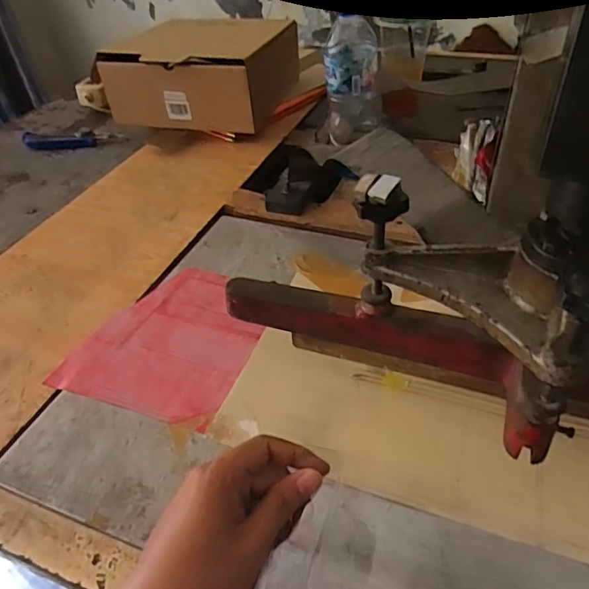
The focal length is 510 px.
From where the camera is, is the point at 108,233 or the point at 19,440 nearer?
the point at 19,440

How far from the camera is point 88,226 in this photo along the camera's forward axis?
67.5 centimetres

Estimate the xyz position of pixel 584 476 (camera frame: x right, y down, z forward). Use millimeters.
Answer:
(210, 133, 369)

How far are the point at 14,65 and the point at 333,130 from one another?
1.836 metres

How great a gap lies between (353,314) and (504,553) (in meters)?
0.192

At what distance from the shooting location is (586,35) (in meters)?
0.216

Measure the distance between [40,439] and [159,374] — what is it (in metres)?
0.109

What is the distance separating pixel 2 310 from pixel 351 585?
1.495 feet

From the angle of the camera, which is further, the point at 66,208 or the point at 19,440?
the point at 66,208

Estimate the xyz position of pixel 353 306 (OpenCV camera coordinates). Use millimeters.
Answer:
(46, 9, 400)

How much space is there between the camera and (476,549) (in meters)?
0.342

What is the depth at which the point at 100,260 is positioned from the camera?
61.4cm

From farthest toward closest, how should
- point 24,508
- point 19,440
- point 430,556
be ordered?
1. point 19,440
2. point 24,508
3. point 430,556

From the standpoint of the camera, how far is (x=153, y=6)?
1918 millimetres

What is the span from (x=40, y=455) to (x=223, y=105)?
58.1 cm

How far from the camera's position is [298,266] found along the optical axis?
58.6cm

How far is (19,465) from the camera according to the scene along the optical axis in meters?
0.405

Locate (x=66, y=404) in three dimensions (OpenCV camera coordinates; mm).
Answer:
(-202, 97, 450)

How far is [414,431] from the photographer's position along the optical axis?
41.1 cm

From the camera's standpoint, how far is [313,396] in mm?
437

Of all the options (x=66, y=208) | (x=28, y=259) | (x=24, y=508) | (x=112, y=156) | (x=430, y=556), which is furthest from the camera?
(x=112, y=156)

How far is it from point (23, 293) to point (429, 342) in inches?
17.88

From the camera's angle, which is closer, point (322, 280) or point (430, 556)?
point (430, 556)
